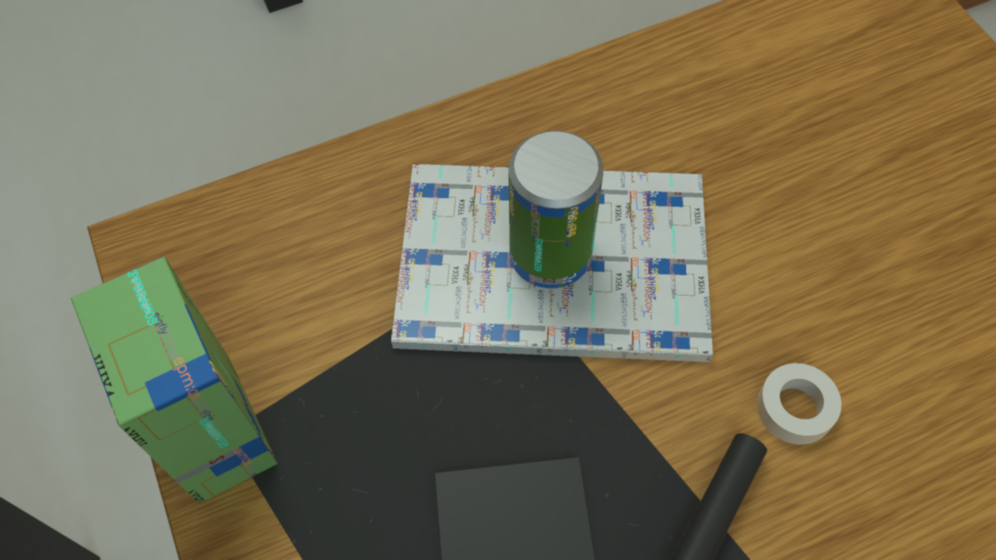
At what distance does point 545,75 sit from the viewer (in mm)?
867

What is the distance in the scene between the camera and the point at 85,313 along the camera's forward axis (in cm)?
57.2

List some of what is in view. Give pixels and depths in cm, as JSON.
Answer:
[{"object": "can", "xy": [553, 208], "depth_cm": 63.9}, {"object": "book", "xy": [585, 317], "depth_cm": 73.0}]

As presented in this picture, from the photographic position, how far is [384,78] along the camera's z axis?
184.6cm

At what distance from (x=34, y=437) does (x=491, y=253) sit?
3.510ft

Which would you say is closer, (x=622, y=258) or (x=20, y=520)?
(x=622, y=258)

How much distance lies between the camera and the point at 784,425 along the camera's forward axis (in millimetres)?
678

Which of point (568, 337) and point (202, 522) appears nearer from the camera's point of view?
point (202, 522)

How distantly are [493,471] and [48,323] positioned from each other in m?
1.189

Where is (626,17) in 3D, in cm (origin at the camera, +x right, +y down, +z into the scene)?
(26.0, -53.4, 191.5)

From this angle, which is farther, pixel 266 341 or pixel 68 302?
pixel 68 302

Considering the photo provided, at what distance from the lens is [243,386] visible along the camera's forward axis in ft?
2.363

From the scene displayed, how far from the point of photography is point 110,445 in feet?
4.872

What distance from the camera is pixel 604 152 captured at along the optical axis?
0.824 metres

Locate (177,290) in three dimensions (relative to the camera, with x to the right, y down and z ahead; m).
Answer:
(-0.197, 0.006, 0.579)

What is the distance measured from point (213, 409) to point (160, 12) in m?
1.590

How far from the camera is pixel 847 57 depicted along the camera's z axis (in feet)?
2.862

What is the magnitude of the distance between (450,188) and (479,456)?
0.759 feet
